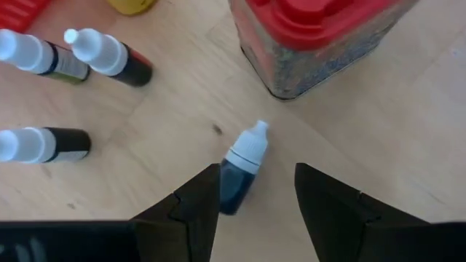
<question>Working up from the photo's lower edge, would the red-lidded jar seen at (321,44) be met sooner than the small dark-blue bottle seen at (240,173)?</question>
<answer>No</answer>
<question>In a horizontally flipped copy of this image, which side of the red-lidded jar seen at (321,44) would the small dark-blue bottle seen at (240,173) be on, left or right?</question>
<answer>Right</answer>
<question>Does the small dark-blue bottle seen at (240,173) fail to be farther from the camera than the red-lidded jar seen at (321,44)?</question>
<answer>No</answer>
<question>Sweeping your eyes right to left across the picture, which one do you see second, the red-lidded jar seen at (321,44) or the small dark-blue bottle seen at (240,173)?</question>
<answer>The small dark-blue bottle</answer>
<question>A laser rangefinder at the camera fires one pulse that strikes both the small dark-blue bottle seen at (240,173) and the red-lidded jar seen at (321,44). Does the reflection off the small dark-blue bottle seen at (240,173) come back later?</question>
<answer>Yes</answer>
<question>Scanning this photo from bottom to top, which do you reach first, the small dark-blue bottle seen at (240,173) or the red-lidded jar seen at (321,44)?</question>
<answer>The small dark-blue bottle</answer>
